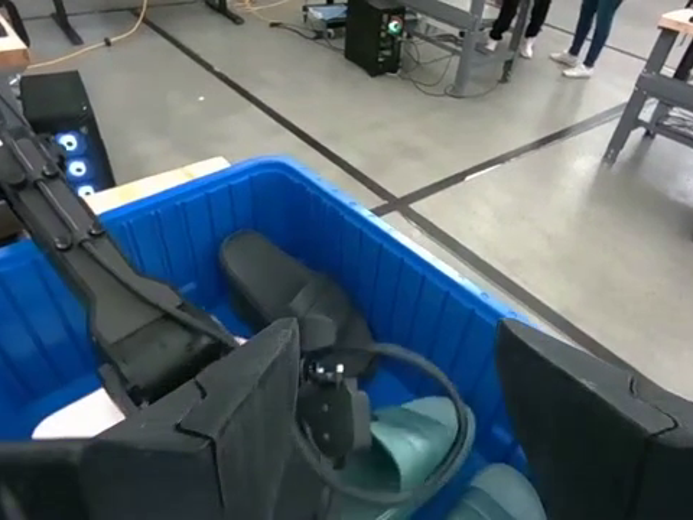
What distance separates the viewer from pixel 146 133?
9.189 ft

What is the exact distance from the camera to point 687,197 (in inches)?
100.79

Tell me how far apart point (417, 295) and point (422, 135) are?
2.611m

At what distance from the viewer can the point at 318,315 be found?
551mm

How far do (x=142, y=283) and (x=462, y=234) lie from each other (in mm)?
2019

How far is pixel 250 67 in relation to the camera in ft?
11.941

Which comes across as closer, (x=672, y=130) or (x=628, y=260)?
(x=628, y=260)

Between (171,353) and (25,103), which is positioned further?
(25,103)

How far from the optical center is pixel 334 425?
363mm

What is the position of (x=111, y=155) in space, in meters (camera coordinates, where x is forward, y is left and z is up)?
(2.603, 1.283, 0.573)

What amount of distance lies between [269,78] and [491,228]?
2133 mm

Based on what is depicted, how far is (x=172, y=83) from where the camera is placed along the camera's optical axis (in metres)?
3.336

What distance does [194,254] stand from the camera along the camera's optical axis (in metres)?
0.617

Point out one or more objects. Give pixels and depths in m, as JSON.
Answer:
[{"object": "black computer tower", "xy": [374, 33], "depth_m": 3.412}]

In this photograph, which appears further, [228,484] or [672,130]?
[672,130]

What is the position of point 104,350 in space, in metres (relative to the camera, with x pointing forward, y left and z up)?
(0.311, 0.157, -0.059)

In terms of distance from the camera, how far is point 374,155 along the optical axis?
9.019ft

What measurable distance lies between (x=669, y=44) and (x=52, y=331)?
2.946m
